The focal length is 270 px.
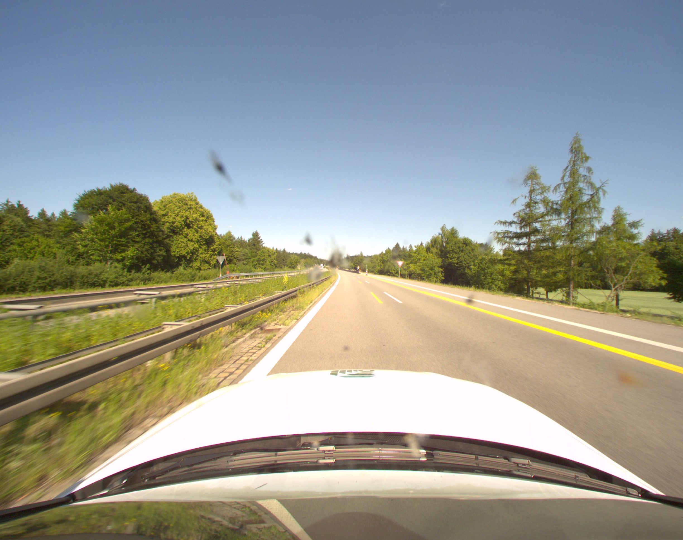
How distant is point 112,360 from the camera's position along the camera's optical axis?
2820 mm

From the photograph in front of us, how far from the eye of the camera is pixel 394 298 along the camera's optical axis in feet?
44.3

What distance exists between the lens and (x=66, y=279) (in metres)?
17.0

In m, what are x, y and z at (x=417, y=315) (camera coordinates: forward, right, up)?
(8.54, 2.44, -1.42)

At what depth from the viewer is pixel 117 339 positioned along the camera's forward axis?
334 centimetres

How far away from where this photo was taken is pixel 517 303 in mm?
11232

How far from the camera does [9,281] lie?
581 inches

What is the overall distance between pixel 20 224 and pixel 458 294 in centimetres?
6662

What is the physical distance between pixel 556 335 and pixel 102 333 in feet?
26.2

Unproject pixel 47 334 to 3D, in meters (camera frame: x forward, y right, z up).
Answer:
(2.99, -3.13, -0.68)

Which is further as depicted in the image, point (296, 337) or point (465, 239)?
point (465, 239)

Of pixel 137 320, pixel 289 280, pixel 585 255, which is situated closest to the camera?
pixel 137 320

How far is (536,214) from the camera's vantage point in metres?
19.4

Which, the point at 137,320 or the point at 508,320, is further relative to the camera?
the point at 508,320

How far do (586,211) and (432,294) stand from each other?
1031 centimetres

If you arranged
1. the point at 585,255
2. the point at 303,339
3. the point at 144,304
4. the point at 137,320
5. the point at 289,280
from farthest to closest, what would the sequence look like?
the point at 585,255 → the point at 289,280 → the point at 303,339 → the point at 144,304 → the point at 137,320

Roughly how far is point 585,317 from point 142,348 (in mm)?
10744

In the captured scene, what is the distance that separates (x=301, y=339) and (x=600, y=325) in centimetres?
744

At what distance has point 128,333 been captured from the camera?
3588mm

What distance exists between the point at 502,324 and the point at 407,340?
122 inches

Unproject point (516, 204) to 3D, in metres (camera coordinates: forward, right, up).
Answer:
(19.82, 13.08, 4.83)

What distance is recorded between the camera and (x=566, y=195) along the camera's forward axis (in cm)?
1493

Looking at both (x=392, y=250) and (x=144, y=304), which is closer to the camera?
(x=144, y=304)
